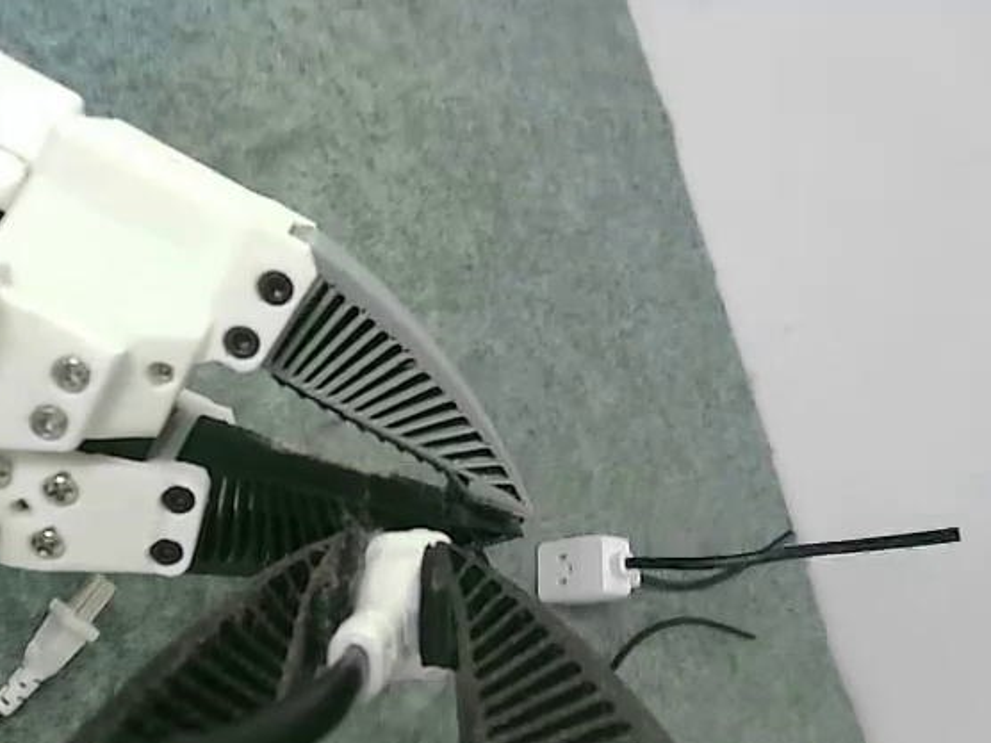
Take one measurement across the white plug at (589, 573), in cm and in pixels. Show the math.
True size ≈ 3.2 cm
Opposite edges: (589, 535), (589, 603)
Apparent size = 603 - 535 = 68 px
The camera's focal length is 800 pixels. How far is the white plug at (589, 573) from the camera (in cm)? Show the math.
Depth = focal length · true size / apparent size = 800 · 3.2 / 68 = 37.6 cm
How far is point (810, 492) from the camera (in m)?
0.526
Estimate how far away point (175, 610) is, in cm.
31.3
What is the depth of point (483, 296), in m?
0.436
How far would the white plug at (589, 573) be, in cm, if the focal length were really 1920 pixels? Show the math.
Depth = focal length · true size / apparent size = 1920 · 3.2 / 68 = 90.4 cm
